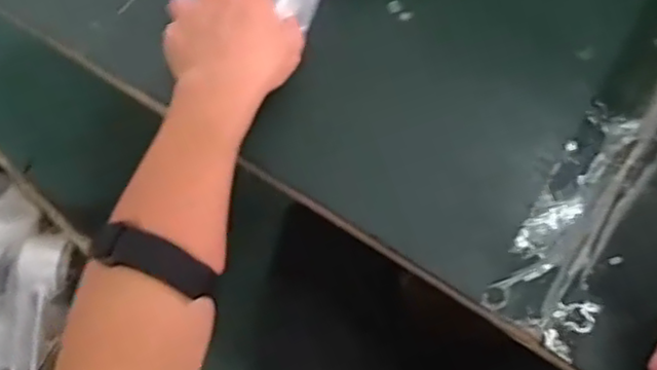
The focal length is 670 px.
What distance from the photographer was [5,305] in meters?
0.69

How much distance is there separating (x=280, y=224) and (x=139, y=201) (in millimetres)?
315

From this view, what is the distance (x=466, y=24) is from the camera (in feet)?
2.15

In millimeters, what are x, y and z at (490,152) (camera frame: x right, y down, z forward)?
(169, -34, 689)

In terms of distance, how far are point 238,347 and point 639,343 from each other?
1.229 ft

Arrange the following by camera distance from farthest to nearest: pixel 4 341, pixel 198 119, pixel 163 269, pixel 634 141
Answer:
pixel 4 341, pixel 634 141, pixel 198 119, pixel 163 269

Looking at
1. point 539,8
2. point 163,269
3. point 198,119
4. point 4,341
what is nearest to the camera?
point 163,269

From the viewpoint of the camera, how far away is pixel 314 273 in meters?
0.70

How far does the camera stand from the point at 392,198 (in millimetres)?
745

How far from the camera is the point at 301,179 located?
2.486ft

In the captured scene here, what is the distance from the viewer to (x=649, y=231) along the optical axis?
19.39 inches

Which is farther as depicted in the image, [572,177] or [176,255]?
[572,177]

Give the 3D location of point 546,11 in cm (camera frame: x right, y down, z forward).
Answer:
(20.2, -16.0, 60.5)

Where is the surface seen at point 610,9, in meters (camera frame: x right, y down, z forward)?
(0.246, -0.153, 0.569)

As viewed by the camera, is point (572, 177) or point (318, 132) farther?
point (318, 132)

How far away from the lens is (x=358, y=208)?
755 mm

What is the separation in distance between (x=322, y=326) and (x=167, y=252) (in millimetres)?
337

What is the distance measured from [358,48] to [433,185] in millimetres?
169

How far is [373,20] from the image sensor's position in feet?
2.28

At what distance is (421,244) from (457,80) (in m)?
0.19

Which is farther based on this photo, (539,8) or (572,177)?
(539,8)

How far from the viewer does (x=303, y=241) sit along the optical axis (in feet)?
2.31
